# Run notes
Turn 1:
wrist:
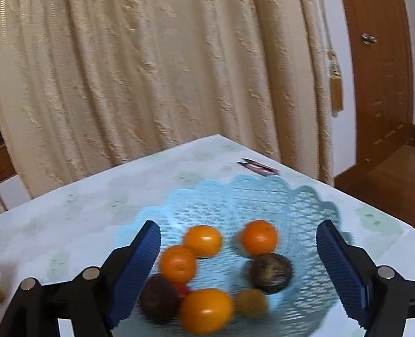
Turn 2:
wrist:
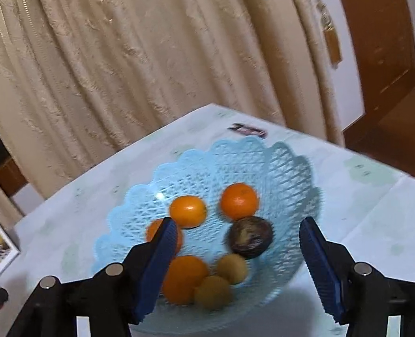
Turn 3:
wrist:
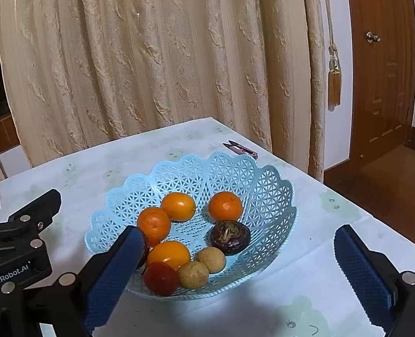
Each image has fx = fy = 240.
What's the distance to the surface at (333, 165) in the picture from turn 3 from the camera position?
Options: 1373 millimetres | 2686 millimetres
1373 millimetres
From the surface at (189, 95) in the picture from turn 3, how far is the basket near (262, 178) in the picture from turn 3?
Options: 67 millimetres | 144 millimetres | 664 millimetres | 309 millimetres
664 millimetres
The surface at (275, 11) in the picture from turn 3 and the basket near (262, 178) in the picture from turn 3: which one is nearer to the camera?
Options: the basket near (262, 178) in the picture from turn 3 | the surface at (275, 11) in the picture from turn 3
the basket near (262, 178) in the picture from turn 3
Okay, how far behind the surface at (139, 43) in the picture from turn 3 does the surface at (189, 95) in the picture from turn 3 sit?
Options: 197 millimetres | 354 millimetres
197 millimetres
